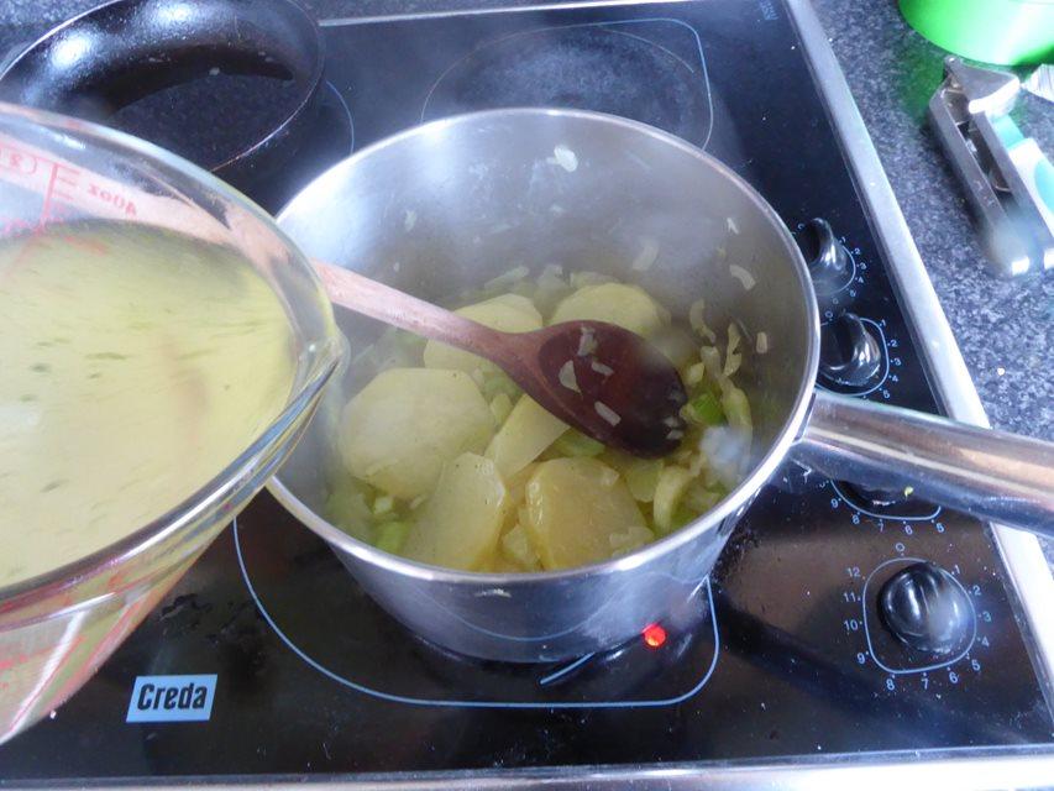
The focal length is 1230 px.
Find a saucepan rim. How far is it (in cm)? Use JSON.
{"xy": [678, 534], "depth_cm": 37.0}
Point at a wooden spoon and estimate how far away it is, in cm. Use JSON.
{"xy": [548, 365], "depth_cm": 49.1}
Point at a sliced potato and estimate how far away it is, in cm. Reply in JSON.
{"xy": [412, 428], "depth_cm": 49.1}
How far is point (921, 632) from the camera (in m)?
0.431
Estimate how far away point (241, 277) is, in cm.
41.2
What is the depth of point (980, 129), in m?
0.533
